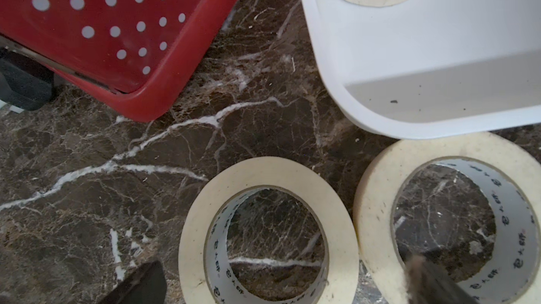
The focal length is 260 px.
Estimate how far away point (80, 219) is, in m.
0.221
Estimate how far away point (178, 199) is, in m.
0.212
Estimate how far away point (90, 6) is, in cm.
13.3
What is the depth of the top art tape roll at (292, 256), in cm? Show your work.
Physical span ≈ 11.4 cm
Edges: (178, 258), (358, 256)
Span in the image = √((358 - 178)² + (258 - 256)²) = 180 px
Depth = focal length × physical span / span in the image = 260 × 11.4 / 180 = 16.5 cm
